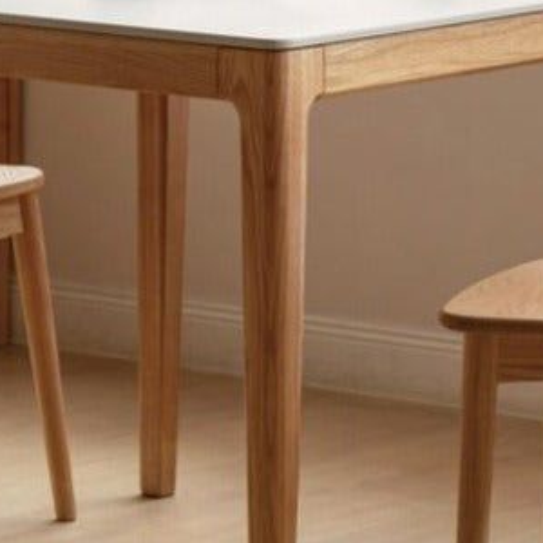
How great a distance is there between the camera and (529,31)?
4793mm

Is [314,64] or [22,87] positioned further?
[22,87]

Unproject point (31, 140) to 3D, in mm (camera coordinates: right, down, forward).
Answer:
(-378, -207, 7311)

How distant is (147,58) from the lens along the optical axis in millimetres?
4508

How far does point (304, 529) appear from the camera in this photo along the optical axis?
5.63 meters

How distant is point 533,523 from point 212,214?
1.46 meters

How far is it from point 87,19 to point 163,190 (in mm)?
1100

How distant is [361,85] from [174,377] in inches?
52.5

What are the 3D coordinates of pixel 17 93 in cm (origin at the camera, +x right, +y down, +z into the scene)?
(-40, -28, 724)

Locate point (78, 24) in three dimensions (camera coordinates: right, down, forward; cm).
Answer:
(-19, -24, 457)

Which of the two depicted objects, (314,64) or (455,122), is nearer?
(314,64)

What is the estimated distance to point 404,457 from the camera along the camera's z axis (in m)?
6.22

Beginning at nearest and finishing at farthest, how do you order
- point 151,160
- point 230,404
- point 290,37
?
point 290,37, point 151,160, point 230,404

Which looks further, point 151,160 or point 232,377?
point 232,377

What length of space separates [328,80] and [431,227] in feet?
7.31

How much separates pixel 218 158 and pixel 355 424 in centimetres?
64

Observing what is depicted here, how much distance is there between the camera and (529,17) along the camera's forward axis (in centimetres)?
478

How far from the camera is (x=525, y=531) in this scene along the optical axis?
560 centimetres

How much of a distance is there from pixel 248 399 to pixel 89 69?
361 mm

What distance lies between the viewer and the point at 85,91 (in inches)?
283

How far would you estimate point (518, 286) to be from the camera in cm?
468

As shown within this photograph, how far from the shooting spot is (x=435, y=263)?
6703 mm

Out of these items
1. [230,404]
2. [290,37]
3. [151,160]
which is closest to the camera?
[290,37]
